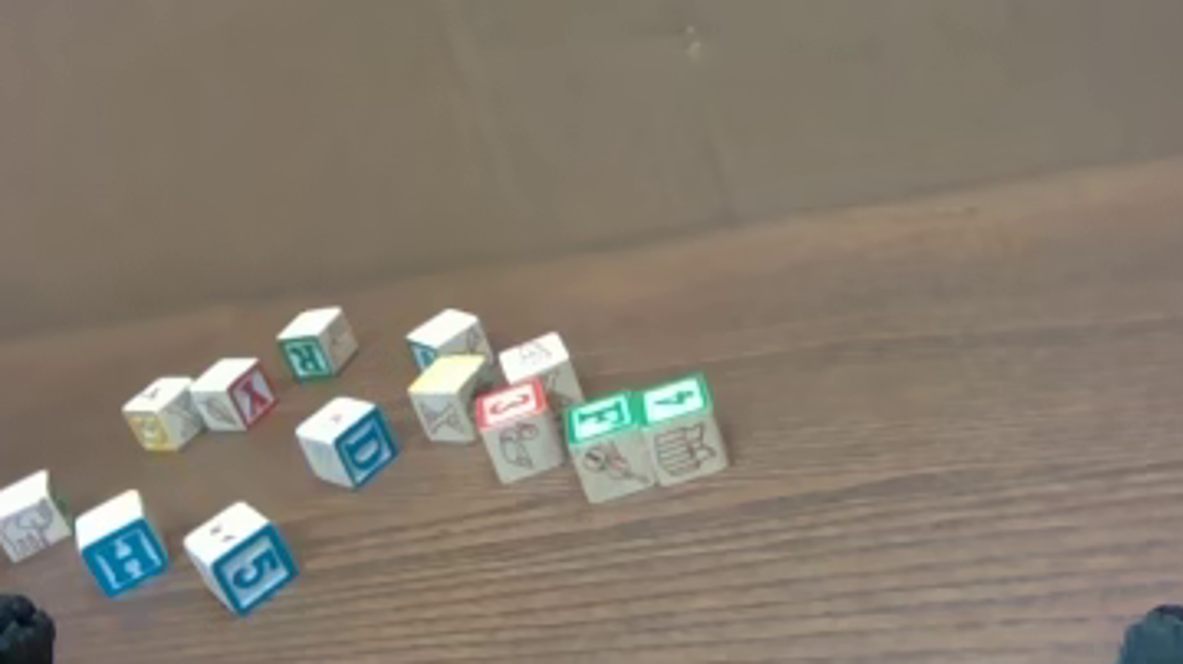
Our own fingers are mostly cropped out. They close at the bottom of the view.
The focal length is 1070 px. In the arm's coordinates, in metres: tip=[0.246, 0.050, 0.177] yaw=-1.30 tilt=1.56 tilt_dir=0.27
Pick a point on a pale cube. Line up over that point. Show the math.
Pale cube: at (514, 419)
Going straight down, the gripper lands: below the image
Gap right in the image: about -0.094 m
Gap up in the image: about 0.321 m
Image right, in the arm's axes = (cos(yaw), sin(yaw)) = (cos(-1.30), sin(-1.30)) = (0.267, -0.964)
Image up, in the arm's axes = (-sin(yaw), cos(yaw)) = (0.964, 0.267)
Move = gap right * image right + gap up * image up = -0.094 * (0.267, -0.964) + 0.321 * (0.964, 0.267) = (0.284, 0.176) m
New position = tip + move = (0.246, 0.050) + (0.284, 0.176) = (0.530, 0.226) m
Length of the move = sqrt(0.284^2 + 0.176^2) = 0.334 m
Lined up already (within 0.02 m)? 0.334 >= 0.02, so no
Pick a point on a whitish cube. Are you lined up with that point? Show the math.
Whitish cube: at (346, 442)
Going straight down, the gripper lands: below the image
Gap right in the image: about -0.183 m
Gap up in the image: about 0.350 m
Image right, in the arm's axes = (cos(yaw), sin(yaw)) = (cos(-1.30), sin(-1.30)) = (0.267, -0.964)
Image up, in the arm's axes = (-sin(yaw), cos(yaw)) = (0.964, 0.267)
Move = gap right * image right + gap up * image up = -0.183 * (0.267, -0.964) + 0.350 * (0.964, 0.267) = (0.289, 0.270) m
New position = tip + move = (0.246, 0.050) + (0.289, 0.270) = (0.535, 0.320) m
Length of the move = sqrt(0.289^2 + 0.270^2) = 0.396 m
Lined up (within 0.02 m)? 0.396 >= 0.02, so no
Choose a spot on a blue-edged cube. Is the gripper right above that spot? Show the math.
Blue-edged cube: at (238, 547)
Going straight down, the gripper lands: below the image
Gap right in the image: about -0.211 m
Gap up in the image: about 0.278 m
Image right, in the arm's axes = (cos(yaw), sin(yaw)) = (cos(-1.30), sin(-1.30)) = (0.267, -0.964)
Image up, in the arm's axes = (-sin(yaw), cos(yaw)) = (0.964, 0.267)
Move = gap right * image right + gap up * image up = -0.211 * (0.267, -0.964) + 0.278 * (0.964, 0.267) = (0.212, 0.278) m
New position = tip + move = (0.246, 0.050) + (0.212, 0.278) = (0.458, 0.328) m
Length of the move = sqrt(0.212^2 + 0.278^2) = 0.350 m
Lined up (within 0.02 m)? 0.350 >= 0.02, so no
